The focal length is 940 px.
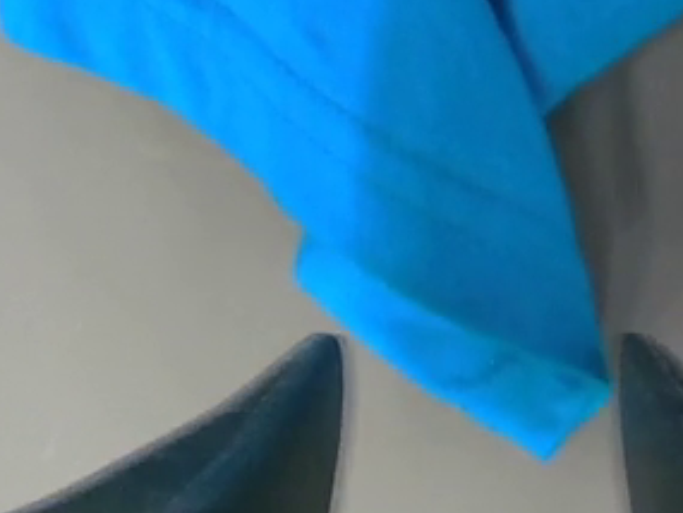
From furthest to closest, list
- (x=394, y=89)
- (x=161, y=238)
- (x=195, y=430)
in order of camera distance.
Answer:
(x=161, y=238) > (x=394, y=89) > (x=195, y=430)

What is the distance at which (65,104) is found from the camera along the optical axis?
0.182 meters

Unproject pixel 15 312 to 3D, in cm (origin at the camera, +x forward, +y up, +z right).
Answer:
(20.8, -1.1, -6.6)

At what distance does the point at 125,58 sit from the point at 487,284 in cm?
6.7

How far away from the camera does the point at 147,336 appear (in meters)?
0.199

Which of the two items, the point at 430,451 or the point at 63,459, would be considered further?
the point at 63,459

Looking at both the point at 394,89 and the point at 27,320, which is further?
the point at 27,320

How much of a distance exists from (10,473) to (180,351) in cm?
6.0

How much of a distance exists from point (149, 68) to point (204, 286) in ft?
0.167

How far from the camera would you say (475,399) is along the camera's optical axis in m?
0.152

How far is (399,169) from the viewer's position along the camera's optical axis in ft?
0.469

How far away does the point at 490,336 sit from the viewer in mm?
148

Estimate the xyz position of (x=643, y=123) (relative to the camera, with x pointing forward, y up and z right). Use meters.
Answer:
(0.148, 0.022, 0.049)

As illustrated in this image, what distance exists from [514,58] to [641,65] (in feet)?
0.076

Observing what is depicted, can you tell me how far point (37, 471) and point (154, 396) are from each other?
0.040m

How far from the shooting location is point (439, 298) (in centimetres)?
14.8

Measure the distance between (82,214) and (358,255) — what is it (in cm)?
6.8

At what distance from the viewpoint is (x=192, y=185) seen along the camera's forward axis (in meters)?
0.181

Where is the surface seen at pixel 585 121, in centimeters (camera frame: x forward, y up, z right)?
(15.1, 2.2, 4.0)

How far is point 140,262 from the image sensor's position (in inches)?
7.57

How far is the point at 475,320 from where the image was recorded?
0.148 m

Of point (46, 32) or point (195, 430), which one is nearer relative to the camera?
point (195, 430)

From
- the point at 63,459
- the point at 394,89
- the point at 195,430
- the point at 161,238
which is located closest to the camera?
the point at 195,430
